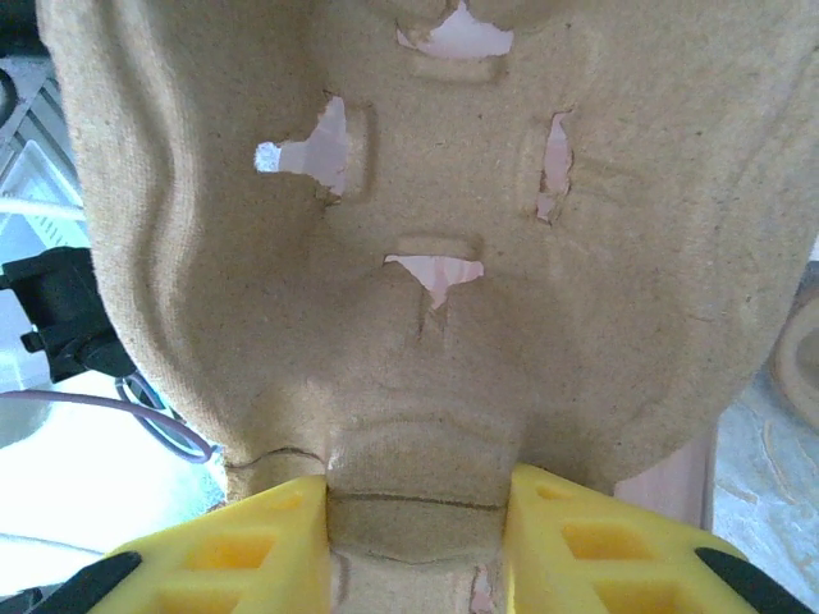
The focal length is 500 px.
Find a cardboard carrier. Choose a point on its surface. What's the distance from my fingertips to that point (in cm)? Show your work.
Where the fingertips would meet: at (416, 496), depth ≈ 9.3 cm
Cardboard carrier: at (422, 256), depth ≈ 10.9 cm
Ahead = object depth - fingertip depth = 10.9 - 9.3 = 1.6 cm
Right of the fingertips ≈ 0.1 cm
Down from the fingertips ≈ -4.7 cm
Straight-line distance = √(ahead² + right² + down²) = √(1.6² + 0.1² + (-4.7)²) = 5.0 cm
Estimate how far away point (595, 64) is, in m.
0.083
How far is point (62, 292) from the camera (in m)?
0.336
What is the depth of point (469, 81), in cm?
9.6
